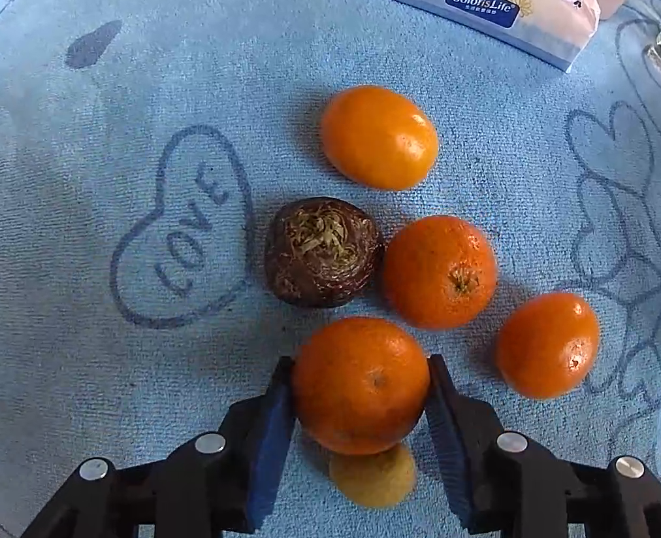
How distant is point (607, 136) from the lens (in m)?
0.17

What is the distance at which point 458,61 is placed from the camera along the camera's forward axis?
17.3 cm

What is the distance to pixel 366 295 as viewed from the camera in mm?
146

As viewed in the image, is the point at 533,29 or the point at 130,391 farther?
the point at 533,29

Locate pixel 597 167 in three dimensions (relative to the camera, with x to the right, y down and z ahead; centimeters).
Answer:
(13.5, -5.2, 16.7)

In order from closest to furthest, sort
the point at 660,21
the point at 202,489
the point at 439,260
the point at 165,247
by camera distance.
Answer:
the point at 202,489 → the point at 439,260 → the point at 165,247 → the point at 660,21

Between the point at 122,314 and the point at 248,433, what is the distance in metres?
0.08

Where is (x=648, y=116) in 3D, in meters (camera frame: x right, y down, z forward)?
(0.200, -0.097, 0.182)

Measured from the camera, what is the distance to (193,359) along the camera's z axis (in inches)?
5.32

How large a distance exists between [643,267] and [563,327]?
88mm

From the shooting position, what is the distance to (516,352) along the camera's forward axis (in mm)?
125

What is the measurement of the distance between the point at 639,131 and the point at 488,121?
11.3 centimetres

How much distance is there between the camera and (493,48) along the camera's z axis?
0.18 meters

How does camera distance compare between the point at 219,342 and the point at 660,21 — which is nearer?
the point at 219,342

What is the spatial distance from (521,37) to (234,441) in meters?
0.22

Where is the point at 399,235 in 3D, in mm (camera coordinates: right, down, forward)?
(23, -11, 131)

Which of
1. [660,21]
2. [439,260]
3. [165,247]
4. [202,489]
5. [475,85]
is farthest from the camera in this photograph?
[660,21]

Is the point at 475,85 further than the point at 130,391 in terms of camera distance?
Yes

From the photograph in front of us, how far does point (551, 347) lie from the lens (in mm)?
119

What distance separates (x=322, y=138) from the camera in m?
0.14

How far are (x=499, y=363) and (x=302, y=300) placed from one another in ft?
0.24

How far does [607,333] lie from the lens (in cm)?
14.8

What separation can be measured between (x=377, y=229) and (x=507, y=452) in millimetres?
87
